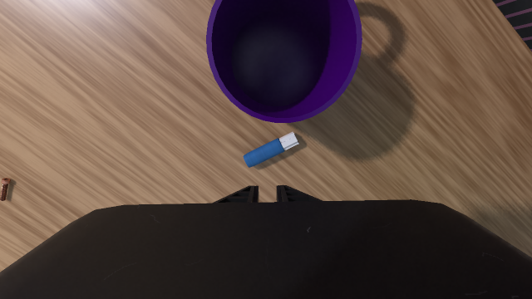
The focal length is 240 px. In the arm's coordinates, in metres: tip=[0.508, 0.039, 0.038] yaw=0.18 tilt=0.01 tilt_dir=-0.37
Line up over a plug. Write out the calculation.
Plug: pixel (270, 149)
Where the gripper would land: (266, 147)
Offset right in the image ≈ 0.004 m
Offset up in the image ≈ -0.002 m
Image right, in the arm's axes = (cos(yaw), sin(yaw)) = (cos(0.18), sin(0.18)) = (0.984, 0.179)
Image up, in the arm's axes = (-sin(yaw), cos(yaw)) = (-0.179, 0.984)
Move = offset right × image right + offset up × image up = 0.004 × (0.984, 0.179) + (-0.002) × (-0.179, 0.984) = (0.004, -0.001) m
Goal = tip + move = (0.508, 0.039) + (0.004, -0.001) = (0.512, 0.038) m
Distance to move = √(0.004² + (-0.001)²) = 0.004 m
Lined up before moving (within 0.02 m)? 0.004 < 0.02, so yes
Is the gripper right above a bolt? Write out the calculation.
Bolt: pixel (4, 188)
Where the gripper would land: (266, 147)
Offset right in the image ≈ -0.262 m
Offset up in the image ≈ -0.038 m
Image right, in the arm's axes = (cos(yaw), sin(yaw)) = (cos(0.18), sin(0.18)) = (0.984, 0.179)
Image up, in the arm's axes = (-sin(yaw), cos(yaw)) = (-0.179, 0.984)
Move = offset right × image right + offset up × image up = -0.262 × (0.984, 0.179) + (-0.038) × (-0.179, 0.984) = (-0.251, -0.084) m
Goal = tip + move = (0.508, 0.039) + (-0.251, -0.084) = (0.257, -0.045) m
Distance to move = √((-0.251)² + (-0.084)²) = 0.265 m
Lined up (within 0.02 m)? 0.265 ≥ 0.02, so no
